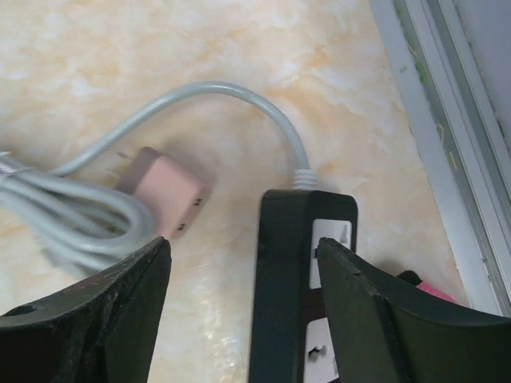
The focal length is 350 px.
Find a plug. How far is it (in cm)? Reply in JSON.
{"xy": [156, 180], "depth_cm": 20.5}
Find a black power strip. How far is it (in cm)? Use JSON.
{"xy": [306, 216], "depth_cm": 15.9}
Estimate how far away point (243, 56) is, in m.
0.231
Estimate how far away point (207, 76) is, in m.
0.232
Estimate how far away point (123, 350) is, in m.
0.092
